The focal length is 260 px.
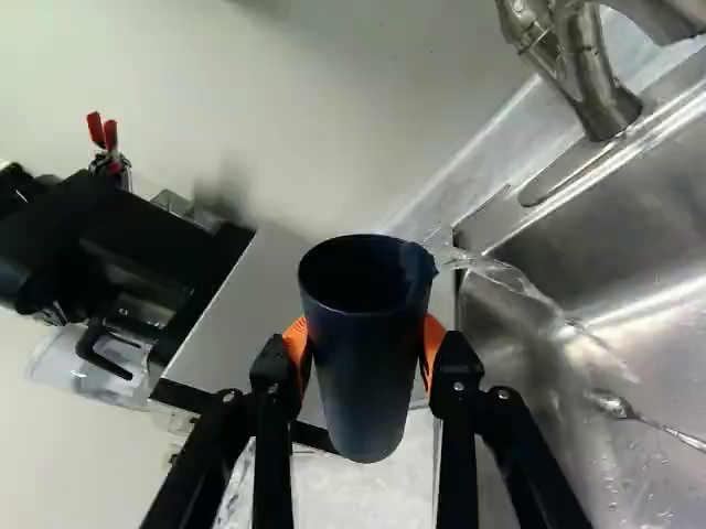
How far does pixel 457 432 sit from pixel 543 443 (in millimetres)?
32

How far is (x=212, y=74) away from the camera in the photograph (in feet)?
1.440

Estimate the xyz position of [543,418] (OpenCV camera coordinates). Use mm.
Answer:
(257, 205, 373)

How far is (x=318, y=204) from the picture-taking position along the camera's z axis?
1.960 feet

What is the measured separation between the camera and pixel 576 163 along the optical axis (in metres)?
0.330

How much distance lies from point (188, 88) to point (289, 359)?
57.0cm

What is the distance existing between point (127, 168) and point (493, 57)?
66.8cm

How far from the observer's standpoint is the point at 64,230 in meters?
0.385

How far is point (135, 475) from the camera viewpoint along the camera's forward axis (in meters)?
0.725

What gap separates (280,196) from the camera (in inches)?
23.62

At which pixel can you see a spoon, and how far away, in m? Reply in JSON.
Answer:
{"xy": [613, 407], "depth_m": 0.347}

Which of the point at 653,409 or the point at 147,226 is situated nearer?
the point at 653,409

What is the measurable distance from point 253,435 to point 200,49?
56.9 cm

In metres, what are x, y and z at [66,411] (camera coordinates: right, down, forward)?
(-0.834, 0.386, 0.711)

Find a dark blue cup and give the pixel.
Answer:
(363, 374)

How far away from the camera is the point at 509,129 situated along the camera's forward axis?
399 millimetres

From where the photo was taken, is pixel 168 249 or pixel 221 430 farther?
pixel 168 249

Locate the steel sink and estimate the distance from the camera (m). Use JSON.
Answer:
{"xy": [651, 243], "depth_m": 0.333}

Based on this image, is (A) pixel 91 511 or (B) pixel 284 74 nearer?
(B) pixel 284 74

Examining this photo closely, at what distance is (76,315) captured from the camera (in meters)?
0.488
